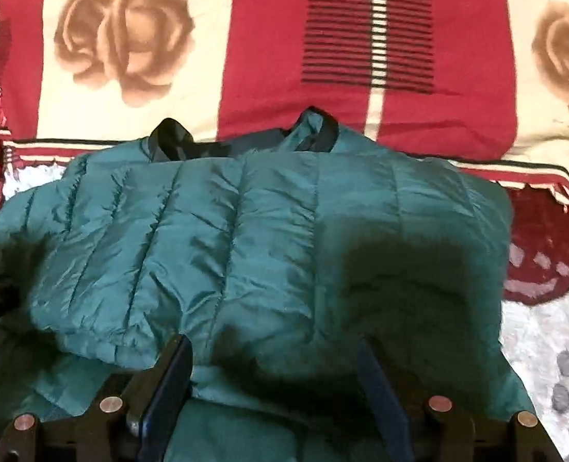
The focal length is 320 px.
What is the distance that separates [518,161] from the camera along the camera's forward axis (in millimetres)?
247

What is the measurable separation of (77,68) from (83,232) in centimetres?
24.6

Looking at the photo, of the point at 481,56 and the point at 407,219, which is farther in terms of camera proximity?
the point at 481,56

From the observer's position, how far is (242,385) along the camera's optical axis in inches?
5.96

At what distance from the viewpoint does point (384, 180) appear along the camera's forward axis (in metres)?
0.193

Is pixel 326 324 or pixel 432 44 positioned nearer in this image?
pixel 326 324

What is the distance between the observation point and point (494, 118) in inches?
9.15

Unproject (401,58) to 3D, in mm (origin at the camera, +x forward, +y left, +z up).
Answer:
(241, -104, 155)

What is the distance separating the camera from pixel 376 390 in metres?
0.086

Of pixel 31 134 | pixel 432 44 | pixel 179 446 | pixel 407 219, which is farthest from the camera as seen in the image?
pixel 31 134

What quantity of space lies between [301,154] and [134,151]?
0.578 ft

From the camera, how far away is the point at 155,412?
0.067 metres

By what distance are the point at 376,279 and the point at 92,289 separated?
157 millimetres

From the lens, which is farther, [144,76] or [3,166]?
[3,166]

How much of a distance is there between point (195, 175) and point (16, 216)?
169mm

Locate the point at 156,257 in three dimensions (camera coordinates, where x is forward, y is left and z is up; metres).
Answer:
(0.166, 0.071, -0.014)

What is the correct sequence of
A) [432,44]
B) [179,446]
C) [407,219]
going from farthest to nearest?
[432,44]
[407,219]
[179,446]

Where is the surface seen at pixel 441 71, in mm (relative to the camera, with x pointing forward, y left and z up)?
(236, -141, 145)

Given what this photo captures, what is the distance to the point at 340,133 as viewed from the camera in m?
0.263

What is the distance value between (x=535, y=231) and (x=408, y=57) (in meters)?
0.199

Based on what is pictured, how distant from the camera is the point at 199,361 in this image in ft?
0.484

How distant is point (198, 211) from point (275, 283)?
0.070 meters

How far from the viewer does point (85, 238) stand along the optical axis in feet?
0.614
